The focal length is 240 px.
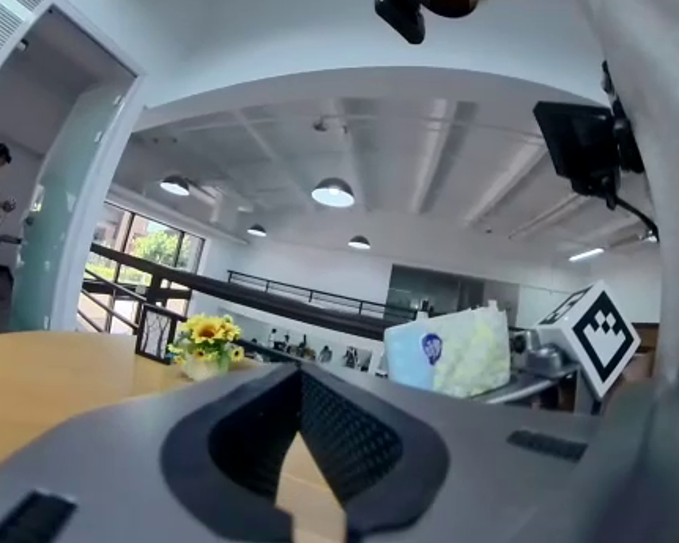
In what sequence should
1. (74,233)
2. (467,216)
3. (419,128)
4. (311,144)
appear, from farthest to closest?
(467,216) → (311,144) → (419,128) → (74,233)

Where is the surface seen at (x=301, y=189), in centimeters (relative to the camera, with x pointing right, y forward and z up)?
(-81.3, 505.8, 183.8)

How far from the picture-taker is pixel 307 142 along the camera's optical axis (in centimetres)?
352.0

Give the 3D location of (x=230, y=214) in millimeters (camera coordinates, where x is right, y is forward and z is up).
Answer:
(-2108, 4221, 1109)

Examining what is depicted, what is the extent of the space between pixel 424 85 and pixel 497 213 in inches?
205.07

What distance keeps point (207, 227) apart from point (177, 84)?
166.42 inches

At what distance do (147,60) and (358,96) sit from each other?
1.582 metres

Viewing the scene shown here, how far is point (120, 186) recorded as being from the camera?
2741 millimetres

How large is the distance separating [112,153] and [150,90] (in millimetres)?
585

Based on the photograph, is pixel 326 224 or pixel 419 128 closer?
pixel 419 128

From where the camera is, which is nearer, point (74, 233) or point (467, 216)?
point (74, 233)

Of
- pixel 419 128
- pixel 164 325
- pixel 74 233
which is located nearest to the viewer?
pixel 164 325

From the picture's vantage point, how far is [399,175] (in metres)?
4.383

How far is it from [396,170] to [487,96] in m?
3.526

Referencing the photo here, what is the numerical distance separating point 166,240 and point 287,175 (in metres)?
3.363

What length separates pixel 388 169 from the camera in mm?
4220

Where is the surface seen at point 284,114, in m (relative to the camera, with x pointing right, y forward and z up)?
(-0.703, 2.840, 2.209)

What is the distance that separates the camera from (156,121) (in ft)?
4.285

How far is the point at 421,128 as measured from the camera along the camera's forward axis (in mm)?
3026

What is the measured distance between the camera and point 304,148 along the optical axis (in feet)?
12.134

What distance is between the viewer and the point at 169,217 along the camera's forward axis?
13.210 ft

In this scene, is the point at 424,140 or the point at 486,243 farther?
the point at 486,243

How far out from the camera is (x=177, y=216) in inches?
160.18
